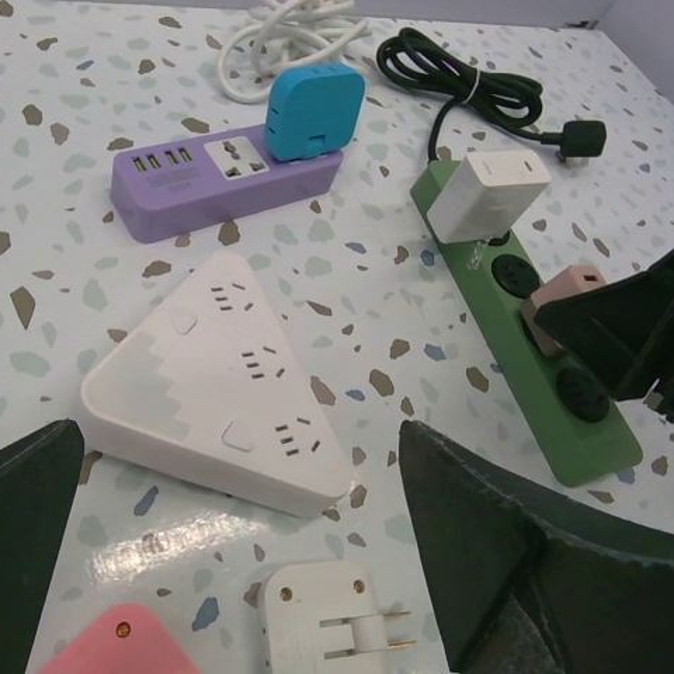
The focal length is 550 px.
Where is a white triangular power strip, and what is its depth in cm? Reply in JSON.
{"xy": [201, 399], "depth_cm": 25.2}
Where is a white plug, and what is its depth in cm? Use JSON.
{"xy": [492, 188], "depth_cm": 32.6}
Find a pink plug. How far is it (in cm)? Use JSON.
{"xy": [127, 642], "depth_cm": 21.7}
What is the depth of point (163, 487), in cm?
26.8
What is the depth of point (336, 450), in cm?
27.0
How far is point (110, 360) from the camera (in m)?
0.243
